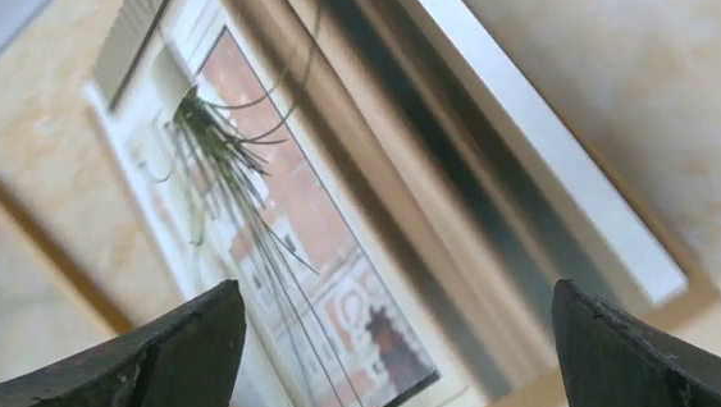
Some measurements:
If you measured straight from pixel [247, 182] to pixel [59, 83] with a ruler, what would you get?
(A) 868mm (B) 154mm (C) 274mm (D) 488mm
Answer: C
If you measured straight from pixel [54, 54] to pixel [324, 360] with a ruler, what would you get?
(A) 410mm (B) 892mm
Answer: A
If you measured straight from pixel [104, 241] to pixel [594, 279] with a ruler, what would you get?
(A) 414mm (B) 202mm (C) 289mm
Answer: A
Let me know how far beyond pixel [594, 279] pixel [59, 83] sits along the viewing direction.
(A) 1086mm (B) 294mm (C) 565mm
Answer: B
